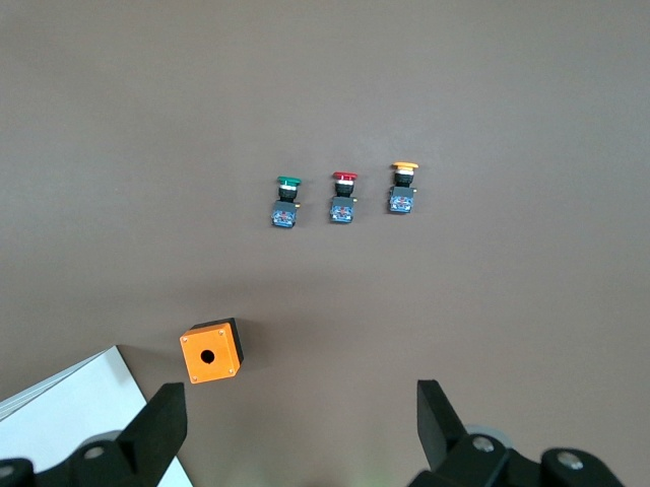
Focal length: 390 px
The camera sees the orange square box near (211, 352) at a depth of 61.3cm.
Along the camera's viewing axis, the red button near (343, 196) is 61.6cm out.
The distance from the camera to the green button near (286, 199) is 62.2cm.
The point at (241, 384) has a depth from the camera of 67.0cm.
